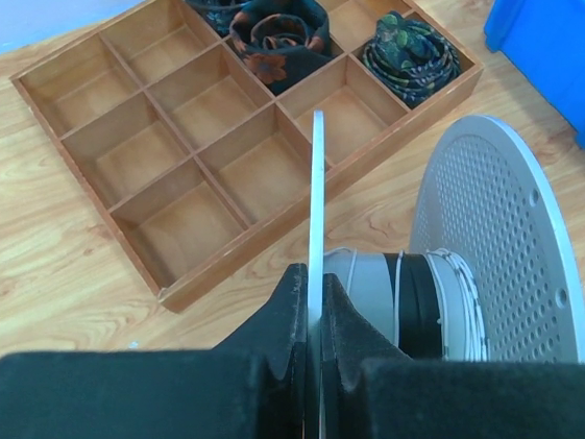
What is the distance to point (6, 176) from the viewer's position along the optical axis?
43.7 cm

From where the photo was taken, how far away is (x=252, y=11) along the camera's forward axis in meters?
0.405

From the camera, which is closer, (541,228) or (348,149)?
(541,228)

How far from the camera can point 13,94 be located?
47.3 centimetres

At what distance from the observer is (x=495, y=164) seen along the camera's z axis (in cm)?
14.9

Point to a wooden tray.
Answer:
(181, 156)

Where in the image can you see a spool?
[495,230]

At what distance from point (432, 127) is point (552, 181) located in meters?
0.122

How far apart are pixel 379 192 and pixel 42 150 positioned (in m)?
0.325

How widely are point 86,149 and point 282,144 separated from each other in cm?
17.8

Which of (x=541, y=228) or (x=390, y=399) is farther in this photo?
(x=541, y=228)

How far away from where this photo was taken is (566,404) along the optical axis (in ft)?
0.101

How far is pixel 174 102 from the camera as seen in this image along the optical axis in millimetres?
442

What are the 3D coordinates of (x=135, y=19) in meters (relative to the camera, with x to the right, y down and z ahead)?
(-0.153, -0.195, 0.447)

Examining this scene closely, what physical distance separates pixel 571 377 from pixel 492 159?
0.133 m

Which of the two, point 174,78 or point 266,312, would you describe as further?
point 174,78

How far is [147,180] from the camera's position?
0.424 metres

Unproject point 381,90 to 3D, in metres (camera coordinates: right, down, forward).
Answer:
(0.080, -0.115, 0.399)

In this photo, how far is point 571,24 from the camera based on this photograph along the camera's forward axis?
0.364 metres
